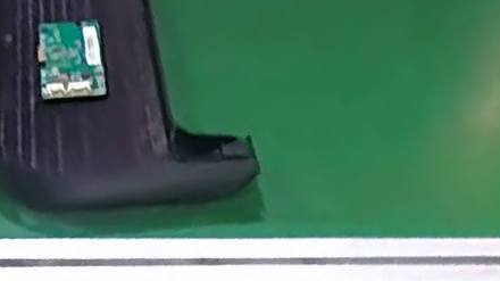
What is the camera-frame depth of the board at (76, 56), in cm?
62.6
